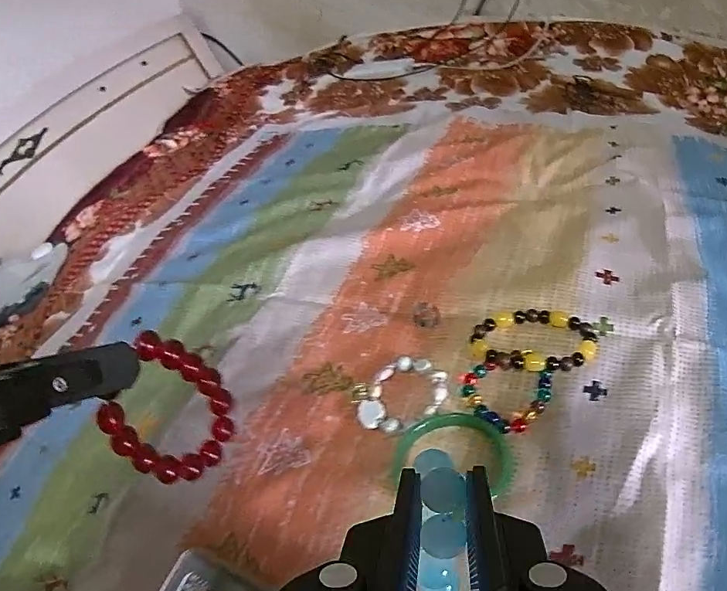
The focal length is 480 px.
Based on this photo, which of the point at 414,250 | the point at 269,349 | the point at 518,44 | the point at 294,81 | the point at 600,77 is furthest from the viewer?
the point at 294,81

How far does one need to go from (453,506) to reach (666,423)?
0.214m

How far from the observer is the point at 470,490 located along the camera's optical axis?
103 millimetres

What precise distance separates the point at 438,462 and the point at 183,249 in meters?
0.550

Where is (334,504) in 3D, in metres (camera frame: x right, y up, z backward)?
(-0.021, -0.125, -0.270)

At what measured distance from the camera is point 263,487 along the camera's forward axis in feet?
0.955

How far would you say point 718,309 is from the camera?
0.291m

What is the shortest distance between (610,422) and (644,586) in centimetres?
10.9

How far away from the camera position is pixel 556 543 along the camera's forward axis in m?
0.215

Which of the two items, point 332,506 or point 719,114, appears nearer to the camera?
point 332,506

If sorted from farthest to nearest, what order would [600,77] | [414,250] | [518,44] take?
[518,44], [600,77], [414,250]

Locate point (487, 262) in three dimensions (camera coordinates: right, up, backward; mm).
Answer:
(107, 30, -407)

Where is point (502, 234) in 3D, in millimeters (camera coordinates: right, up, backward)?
(129, 60, -435)

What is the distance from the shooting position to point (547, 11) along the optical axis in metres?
0.826

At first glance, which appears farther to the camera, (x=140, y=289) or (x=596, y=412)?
(x=140, y=289)

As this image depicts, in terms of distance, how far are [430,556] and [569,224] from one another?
38.7 centimetres

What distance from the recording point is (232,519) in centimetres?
27.9

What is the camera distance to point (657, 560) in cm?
18.3

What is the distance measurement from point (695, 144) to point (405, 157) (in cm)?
39.4

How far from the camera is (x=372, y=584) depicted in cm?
7.1

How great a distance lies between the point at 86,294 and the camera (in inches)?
23.80

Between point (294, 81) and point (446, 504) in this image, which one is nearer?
point (446, 504)

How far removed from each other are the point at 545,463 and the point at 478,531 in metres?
0.197
